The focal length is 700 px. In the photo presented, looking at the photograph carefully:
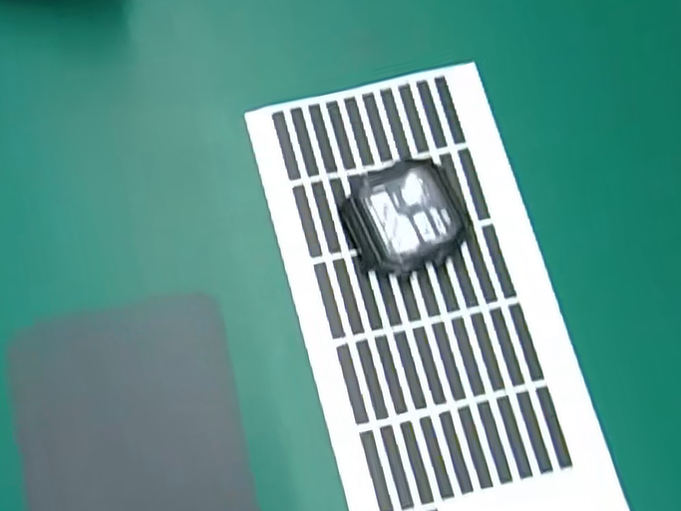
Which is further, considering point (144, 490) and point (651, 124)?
point (651, 124)

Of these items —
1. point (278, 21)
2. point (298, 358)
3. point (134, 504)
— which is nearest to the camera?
point (134, 504)

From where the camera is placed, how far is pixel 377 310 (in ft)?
0.855

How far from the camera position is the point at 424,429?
24.9 cm

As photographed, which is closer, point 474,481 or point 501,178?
point 474,481

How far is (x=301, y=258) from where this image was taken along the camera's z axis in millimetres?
261

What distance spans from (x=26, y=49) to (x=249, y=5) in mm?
96

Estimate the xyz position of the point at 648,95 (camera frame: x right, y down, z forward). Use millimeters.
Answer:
(137, -70, 341)

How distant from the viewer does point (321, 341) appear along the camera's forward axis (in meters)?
0.253

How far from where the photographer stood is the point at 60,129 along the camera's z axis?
29.5 cm

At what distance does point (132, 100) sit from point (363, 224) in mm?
119

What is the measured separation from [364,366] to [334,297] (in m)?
0.027

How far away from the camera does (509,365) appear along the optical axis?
0.855ft

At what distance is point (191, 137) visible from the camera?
301mm

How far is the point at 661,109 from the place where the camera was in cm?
34.1

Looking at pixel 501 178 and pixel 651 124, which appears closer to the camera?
pixel 501 178

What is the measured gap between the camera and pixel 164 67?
0.298 meters

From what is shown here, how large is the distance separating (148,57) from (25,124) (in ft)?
0.196

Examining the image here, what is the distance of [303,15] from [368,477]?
0.201 meters

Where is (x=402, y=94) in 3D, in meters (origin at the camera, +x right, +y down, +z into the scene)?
(0.023, -0.063, 0.289)

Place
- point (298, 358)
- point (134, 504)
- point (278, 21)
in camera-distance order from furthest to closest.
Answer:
point (278, 21), point (298, 358), point (134, 504)

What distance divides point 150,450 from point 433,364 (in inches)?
4.24

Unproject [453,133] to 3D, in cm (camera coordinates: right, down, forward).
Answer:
(4.3, -4.6, 28.5)
